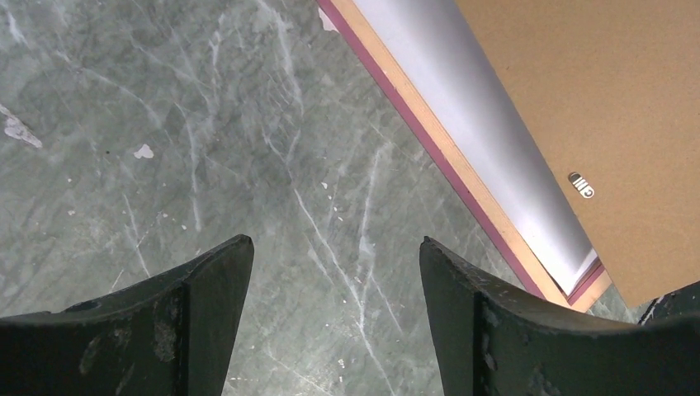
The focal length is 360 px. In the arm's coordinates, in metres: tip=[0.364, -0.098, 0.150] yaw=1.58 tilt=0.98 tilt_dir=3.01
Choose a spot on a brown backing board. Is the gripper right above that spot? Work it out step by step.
Brown backing board: pixel (593, 59)
Going straight down, the gripper lands at: (305, 235)
Gap right in the image ≈ 0.179 m
Gap up in the image ≈ 0.118 m
Image right, in the arm's axes = (cos(yaw), sin(yaw)) = (cos(1.58), sin(1.58)) = (-0.009, 1.000)
Image up, in the arm's axes = (-sin(yaw), cos(yaw)) = (-1.000, -0.009)
Move = gap right * image right + gap up * image up = 0.179 * (-0.009, 1.000) + 0.118 * (-1.000, -0.009) = (-0.120, 0.178) m
Goal = tip + move = (0.364, -0.098) + (-0.120, 0.178) = (0.244, 0.080) m
Distance to move = sqrt((-0.120)^2 + 0.178^2) = 0.215 m
Lined up (within 0.02 m)? 0.215 >= 0.02, so no
